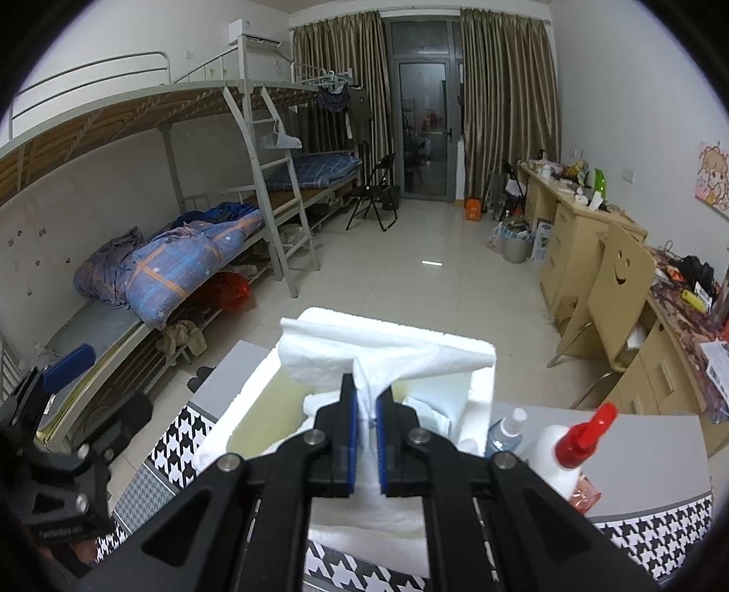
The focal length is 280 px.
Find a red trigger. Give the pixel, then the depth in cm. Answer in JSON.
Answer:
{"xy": [574, 446], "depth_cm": 12.5}

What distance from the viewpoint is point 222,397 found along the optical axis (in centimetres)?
36.8

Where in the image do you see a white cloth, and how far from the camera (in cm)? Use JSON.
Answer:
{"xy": [387, 355], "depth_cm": 12.2}

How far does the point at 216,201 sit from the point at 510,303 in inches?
97.07

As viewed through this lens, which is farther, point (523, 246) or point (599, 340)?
point (523, 246)

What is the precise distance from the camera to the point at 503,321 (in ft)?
5.13

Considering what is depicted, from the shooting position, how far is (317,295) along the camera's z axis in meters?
1.87

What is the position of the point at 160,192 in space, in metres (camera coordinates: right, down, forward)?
(-1.666, -0.964, 1.676)

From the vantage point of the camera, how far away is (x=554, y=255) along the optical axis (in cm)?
147.5

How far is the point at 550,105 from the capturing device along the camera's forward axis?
1.98 meters

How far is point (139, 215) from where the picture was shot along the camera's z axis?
1.54 meters

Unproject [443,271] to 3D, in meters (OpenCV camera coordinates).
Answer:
(0.586, -0.291, 2.027)

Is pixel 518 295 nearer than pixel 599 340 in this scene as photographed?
No

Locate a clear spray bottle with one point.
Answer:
[506, 431]

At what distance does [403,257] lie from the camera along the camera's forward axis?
223.3 cm

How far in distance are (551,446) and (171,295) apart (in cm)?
124.5

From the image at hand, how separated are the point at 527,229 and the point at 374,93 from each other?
7.903 feet

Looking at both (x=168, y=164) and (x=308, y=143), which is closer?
(x=168, y=164)

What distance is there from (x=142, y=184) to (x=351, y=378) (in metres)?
2.42

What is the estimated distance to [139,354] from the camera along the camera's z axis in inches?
47.38
